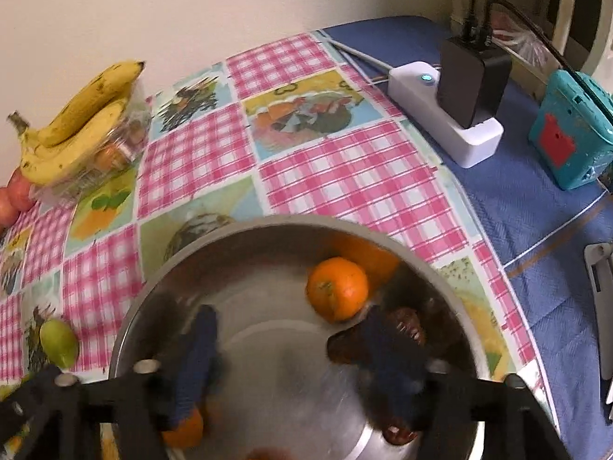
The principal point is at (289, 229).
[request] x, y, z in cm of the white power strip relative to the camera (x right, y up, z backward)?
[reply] (11.3, 14.0, -21.6)
